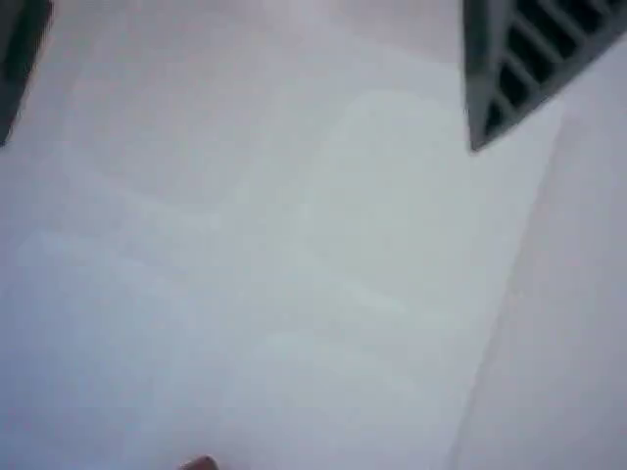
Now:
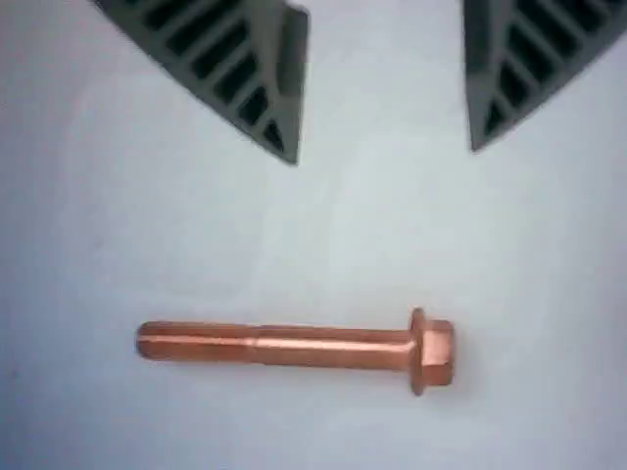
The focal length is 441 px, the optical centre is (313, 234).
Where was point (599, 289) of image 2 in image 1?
out of view
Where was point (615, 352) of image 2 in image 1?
out of view
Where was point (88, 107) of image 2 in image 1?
out of view
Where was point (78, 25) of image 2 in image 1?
out of view
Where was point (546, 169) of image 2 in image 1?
out of view
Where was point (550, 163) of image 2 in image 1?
out of view
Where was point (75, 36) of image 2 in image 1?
out of view
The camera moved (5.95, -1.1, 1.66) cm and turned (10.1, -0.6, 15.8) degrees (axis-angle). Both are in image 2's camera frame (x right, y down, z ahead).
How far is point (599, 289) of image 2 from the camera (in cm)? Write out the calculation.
Same point in image 1: out of view, so can't triangulate
Depth ≈ 21.4 cm
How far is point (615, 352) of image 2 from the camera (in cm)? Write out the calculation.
Same point in image 1: out of view, so can't triangulate
Depth ≈ 21.4 cm
